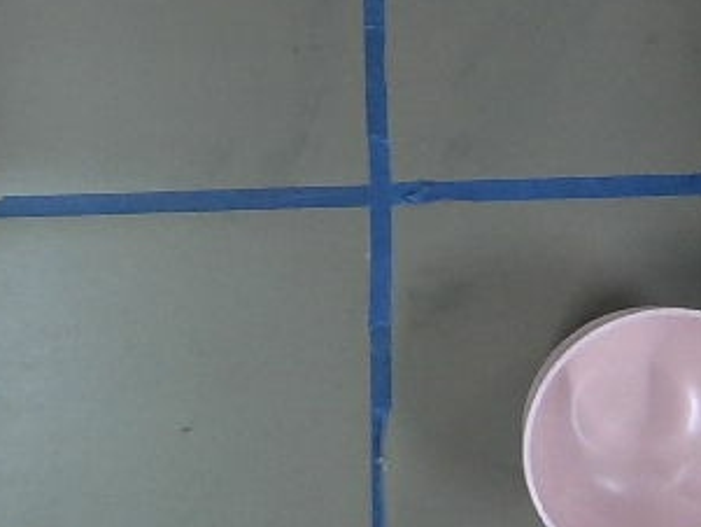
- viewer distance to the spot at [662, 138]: 49.6 cm
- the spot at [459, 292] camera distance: 50.4 cm
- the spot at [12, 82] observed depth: 47.3 cm
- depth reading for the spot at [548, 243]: 50.2 cm
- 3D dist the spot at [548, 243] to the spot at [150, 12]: 20.8 cm
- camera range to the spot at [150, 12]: 47.1 cm
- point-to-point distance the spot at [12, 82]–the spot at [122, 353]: 13.3 cm
